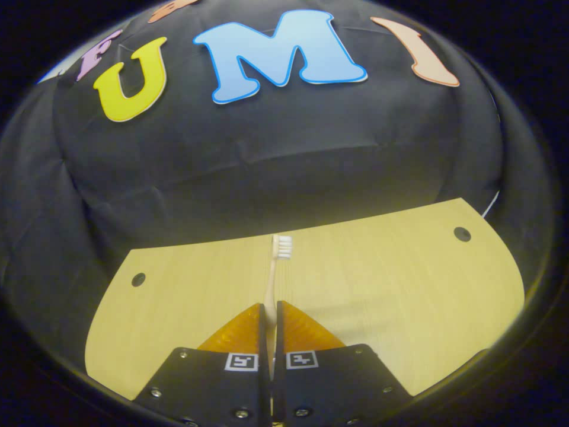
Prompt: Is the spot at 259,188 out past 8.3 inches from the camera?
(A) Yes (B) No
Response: A

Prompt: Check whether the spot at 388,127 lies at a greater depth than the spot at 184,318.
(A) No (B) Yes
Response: B

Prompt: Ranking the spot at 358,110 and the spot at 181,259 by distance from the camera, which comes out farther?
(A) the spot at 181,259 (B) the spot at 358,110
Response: A

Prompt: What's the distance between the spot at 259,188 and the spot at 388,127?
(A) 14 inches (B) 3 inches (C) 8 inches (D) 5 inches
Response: A

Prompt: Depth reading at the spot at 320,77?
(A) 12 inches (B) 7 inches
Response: A

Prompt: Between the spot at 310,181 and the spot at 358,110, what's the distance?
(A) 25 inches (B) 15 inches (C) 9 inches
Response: C

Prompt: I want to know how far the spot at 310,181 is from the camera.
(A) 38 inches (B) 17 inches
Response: B

